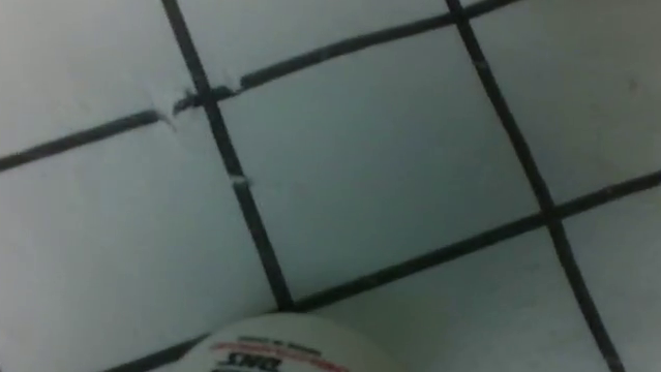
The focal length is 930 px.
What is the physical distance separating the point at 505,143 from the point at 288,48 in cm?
4.2

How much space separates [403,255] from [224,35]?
5.0 centimetres

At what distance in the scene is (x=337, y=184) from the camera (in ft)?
0.53

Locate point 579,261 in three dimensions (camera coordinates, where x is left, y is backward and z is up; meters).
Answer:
(-0.043, -0.161, -0.013)

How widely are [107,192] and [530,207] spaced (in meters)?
0.07

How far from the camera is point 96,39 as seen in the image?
0.17m

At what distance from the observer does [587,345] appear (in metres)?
0.16

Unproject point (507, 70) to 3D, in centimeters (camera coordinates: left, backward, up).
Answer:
(-3.2, -17.0, 2.1)

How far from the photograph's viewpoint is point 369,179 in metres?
0.16

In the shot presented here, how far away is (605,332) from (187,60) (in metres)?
0.09

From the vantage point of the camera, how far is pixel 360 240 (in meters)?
0.16

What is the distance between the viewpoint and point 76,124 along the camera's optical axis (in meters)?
0.16

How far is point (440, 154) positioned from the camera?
0.540 feet

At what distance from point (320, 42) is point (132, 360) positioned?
6.4 centimetres

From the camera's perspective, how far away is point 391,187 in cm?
16.2

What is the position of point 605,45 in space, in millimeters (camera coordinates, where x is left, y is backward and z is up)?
(-50, -172, 25)

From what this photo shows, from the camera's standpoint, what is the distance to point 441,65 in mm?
169
